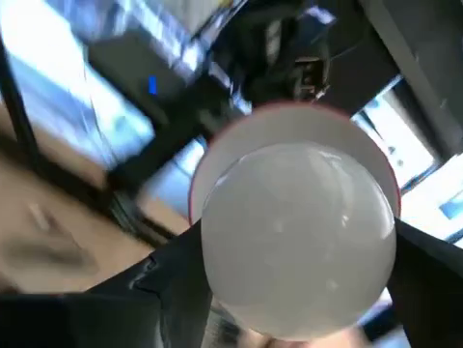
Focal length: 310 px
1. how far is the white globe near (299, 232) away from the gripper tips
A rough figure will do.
0.03 m.
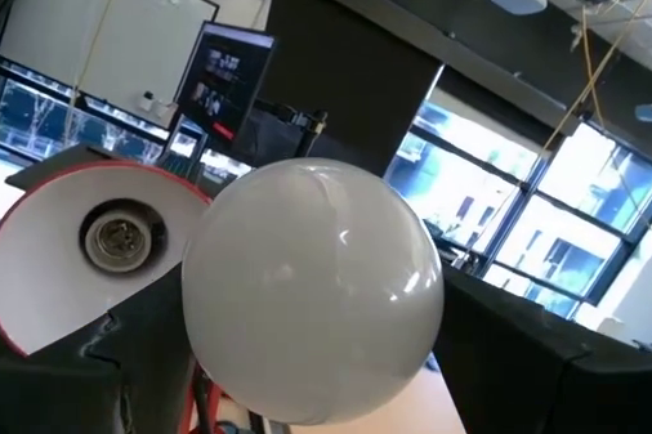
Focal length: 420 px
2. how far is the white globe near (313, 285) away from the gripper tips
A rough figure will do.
0.03 m.
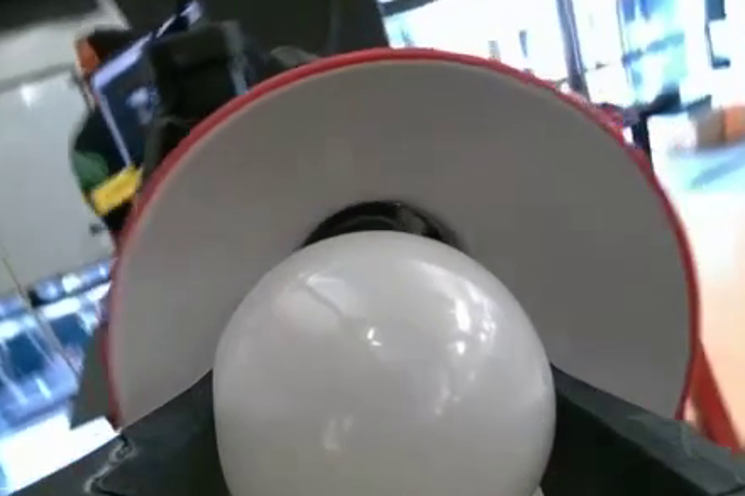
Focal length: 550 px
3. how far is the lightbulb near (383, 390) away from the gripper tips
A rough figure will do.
0.03 m.
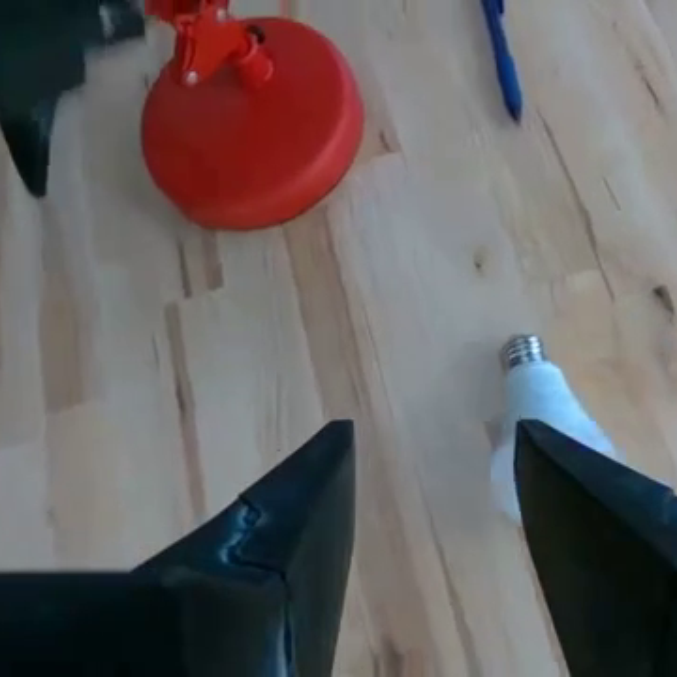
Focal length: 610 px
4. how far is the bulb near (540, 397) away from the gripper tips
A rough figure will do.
0.21 m.
